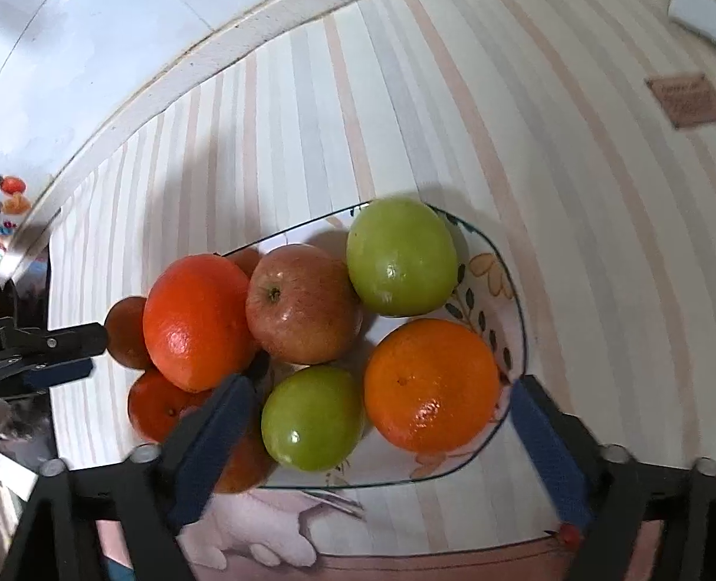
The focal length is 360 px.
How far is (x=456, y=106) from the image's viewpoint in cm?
22.5

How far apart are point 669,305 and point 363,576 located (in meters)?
0.258

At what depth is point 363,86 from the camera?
0.848 feet

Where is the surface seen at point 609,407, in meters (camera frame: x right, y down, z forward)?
(0.138, 0.066, 0.159)

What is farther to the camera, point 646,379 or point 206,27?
point 206,27

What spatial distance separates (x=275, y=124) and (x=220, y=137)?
66 millimetres

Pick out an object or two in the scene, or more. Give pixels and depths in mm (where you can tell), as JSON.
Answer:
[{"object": "green apple", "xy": [314, 419], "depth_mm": 166}, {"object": "patterned glass plate", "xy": [505, 292]}, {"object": "brown label", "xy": [688, 101]}, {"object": "orange", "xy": [432, 386], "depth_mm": 145}, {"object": "red apple", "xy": [302, 313], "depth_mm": 166}]

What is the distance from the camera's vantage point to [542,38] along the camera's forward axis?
0.681 ft

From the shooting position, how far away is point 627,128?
176 millimetres

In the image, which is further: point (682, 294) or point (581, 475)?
point (682, 294)

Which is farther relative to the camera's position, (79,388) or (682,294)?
(79,388)

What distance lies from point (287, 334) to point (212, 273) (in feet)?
0.213

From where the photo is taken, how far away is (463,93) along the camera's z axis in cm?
22.5

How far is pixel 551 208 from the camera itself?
0.191 metres

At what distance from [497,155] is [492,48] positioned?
10.3cm

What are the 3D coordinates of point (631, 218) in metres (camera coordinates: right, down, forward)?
(0.162, -0.042, 0.170)

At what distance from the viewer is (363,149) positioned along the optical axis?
0.811ft

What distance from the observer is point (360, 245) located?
0.170 m
